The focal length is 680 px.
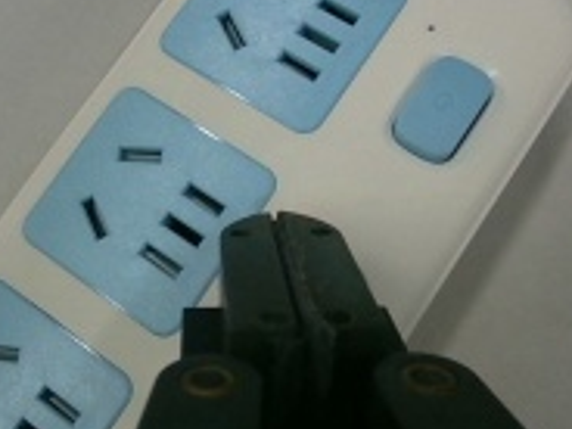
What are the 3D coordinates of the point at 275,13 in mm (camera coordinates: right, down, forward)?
(-2, -37, 125)

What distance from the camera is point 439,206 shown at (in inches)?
4.54

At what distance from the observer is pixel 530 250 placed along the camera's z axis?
142mm

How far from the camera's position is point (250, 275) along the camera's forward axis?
8.5cm

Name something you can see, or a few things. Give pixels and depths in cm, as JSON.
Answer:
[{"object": "strip", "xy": [150, 206], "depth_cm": 11.7}, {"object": "blue button", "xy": [442, 113], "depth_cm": 11.7}]

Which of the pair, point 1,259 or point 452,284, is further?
point 452,284

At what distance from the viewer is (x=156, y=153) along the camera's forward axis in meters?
0.119

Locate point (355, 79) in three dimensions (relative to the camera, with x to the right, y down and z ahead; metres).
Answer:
(0.012, -0.024, 0.121)

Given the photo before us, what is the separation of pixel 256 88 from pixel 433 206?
0.037m

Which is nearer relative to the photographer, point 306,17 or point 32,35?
point 306,17

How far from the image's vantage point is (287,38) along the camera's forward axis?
0.123 m

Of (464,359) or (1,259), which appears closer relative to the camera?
(1,259)

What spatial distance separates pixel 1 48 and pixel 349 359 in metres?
0.126

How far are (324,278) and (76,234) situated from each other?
0.053 meters

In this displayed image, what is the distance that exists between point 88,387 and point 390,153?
0.064 metres

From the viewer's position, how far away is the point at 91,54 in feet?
0.515

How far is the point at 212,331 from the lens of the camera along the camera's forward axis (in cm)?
8.5

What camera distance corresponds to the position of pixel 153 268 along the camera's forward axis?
0.114 meters
